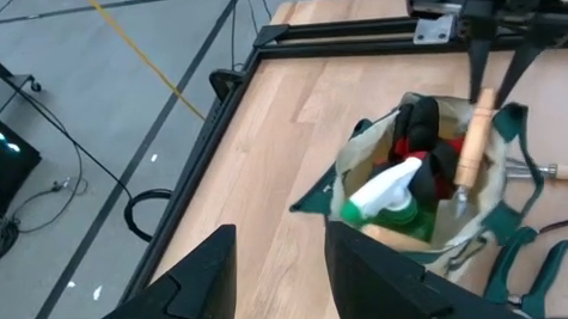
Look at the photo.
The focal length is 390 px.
Would turning the camera right swing it toward or away from the wooden handle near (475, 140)?
[a] toward
[b] away from
[a]

Which way should a virtual pan shift the view, right or left, so that the wooden handle drifts toward the centre?
[a] left
[b] right
[b]

